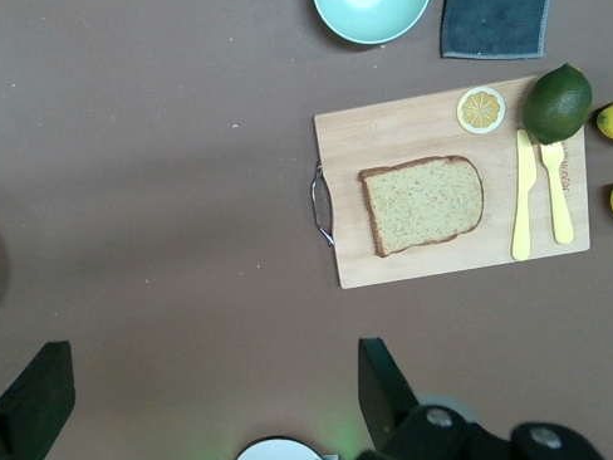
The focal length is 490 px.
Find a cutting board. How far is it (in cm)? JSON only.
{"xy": [390, 133], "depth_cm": 60.9}
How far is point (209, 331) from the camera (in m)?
0.683
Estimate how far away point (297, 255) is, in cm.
65.6
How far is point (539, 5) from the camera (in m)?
0.578
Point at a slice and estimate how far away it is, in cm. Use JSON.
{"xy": [426, 200], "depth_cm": 60.7}
